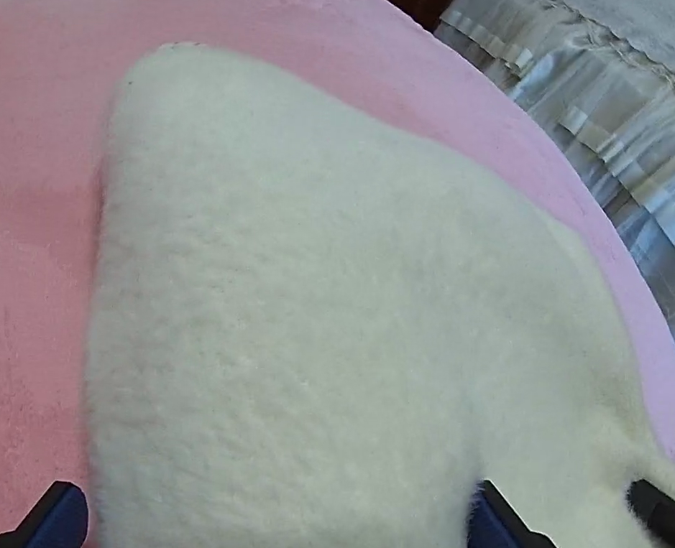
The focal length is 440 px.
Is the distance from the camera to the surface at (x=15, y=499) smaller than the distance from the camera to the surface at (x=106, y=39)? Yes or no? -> Yes
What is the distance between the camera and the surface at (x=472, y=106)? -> 21.1 inches
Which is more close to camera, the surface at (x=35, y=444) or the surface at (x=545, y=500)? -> The surface at (x=35, y=444)
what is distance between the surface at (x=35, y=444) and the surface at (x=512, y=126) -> 24.3 inches
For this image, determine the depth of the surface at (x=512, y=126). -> 21.9 inches
